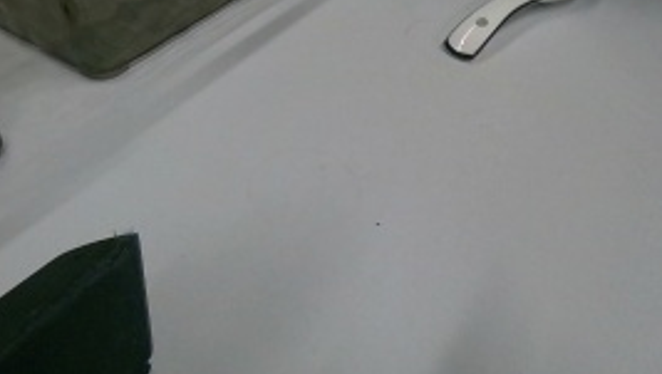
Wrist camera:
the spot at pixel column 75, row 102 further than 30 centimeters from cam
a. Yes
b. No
b. No
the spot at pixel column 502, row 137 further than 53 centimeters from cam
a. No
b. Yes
a. No
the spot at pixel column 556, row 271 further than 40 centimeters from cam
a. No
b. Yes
a. No
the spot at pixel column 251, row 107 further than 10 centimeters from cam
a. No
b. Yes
b. Yes
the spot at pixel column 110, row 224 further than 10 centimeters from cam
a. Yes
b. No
a. Yes
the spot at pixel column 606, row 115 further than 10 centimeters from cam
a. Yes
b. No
a. Yes
